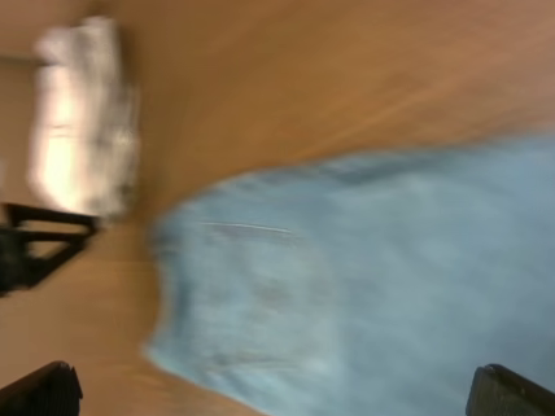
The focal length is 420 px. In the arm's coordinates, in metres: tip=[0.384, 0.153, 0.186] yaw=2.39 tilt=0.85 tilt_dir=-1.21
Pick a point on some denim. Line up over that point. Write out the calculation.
Denim: at (376, 270)
Where the gripper would land: (530, 274)
Gap right in the image ≈ -0.099 m
Gap up in the image ≈ -0.011 m
Image right, in the arm's axes = (cos(yaw), sin(yaw)) = (cos(2.39), sin(2.39)) = (-0.731, 0.683)
Image up, in the arm's axes = (-sin(yaw), cos(yaw)) = (-0.683, -0.731)
Move = gap right × image right + gap up × image up = -0.099 × (-0.731, 0.683) + (-0.011) × (-0.683, -0.731) = (0.080, -0.060) m
Goal = tip + move = (0.384, 0.153) + (0.080, -0.060) = (0.464, 0.093) m
Length of the move = √(0.080² + (-0.060)²) = 0.100 m
Lined up to begin with (within 0.02 m)? 0.100 ≥ 0.02, so no
